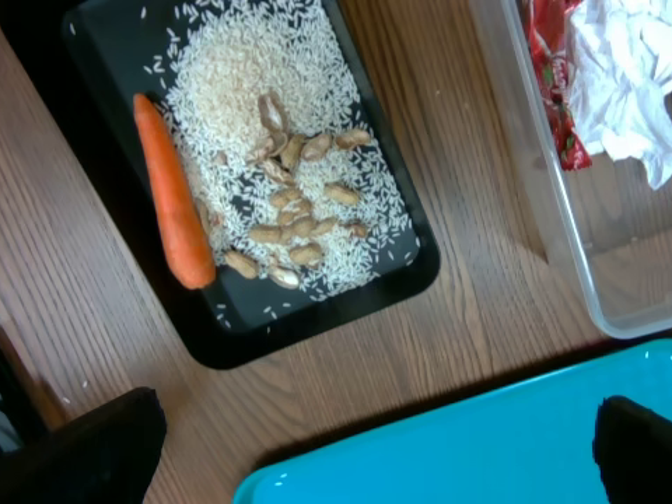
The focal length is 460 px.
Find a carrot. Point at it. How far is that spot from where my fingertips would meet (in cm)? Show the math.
Where the fingertips would meet: at (377, 414), depth ≈ 9.5 cm
Carrot: at (185, 242), depth ≈ 30.8 cm
Forward = object depth − fingertip depth = 30.8 − 9.5 = 21.3 cm
Right of the fingertips ≈ -13.2 cm
Down from the fingertips ≈ -4.1 cm
Total distance = √(forward² + right² + down²) = √(21.3² + (-13.2)² + (-4.1)²) = 25.4 cm
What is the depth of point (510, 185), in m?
0.332
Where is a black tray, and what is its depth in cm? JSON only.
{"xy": [38, 21], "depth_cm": 28.5}
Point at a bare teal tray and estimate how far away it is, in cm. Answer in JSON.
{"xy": [496, 448], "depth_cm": 38.4}
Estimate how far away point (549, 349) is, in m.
0.366
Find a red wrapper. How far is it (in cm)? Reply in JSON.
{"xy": [539, 30], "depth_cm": 27.3}
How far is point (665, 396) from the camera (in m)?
0.375
